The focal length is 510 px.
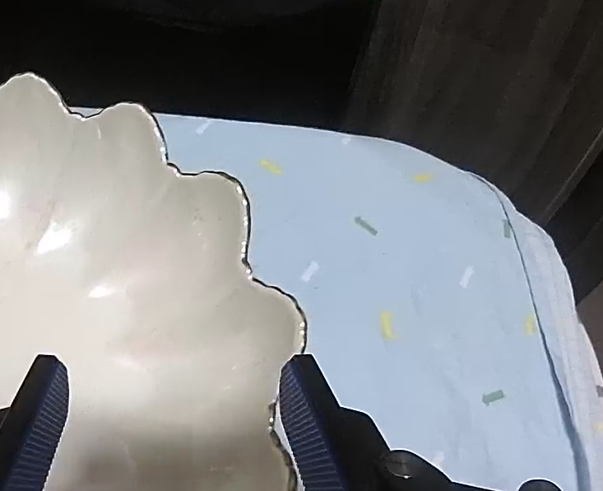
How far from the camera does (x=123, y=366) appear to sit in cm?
20.7

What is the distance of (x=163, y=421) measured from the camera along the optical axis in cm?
19.1

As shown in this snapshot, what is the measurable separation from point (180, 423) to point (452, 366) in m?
0.143

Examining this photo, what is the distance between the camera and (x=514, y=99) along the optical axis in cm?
48.6

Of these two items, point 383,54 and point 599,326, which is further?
point 599,326

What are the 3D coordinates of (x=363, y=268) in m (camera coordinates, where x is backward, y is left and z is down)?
(-0.279, -0.034, 0.013)

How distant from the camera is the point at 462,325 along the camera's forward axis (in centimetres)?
26.9

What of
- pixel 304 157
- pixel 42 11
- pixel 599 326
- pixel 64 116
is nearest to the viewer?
pixel 64 116

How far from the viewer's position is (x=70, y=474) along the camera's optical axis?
173 millimetres

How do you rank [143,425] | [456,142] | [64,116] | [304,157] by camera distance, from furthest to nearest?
[456,142], [304,157], [64,116], [143,425]

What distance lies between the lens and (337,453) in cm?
8.7

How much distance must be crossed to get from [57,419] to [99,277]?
0.135 m

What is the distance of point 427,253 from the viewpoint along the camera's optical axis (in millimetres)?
293

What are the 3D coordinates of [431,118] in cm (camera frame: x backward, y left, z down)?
(-51.0, -14.1, -13.0)

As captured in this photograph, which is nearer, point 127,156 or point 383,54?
point 127,156

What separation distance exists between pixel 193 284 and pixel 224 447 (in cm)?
7.1

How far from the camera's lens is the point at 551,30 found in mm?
420

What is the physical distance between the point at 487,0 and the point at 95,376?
43.0cm

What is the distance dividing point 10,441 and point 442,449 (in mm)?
203

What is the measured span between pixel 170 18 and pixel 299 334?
35.3 centimetres

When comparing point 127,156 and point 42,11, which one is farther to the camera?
point 42,11

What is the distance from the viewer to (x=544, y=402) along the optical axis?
0.251m

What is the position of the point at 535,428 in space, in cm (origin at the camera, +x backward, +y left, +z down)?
(-24.1, -13.2, 9.6)
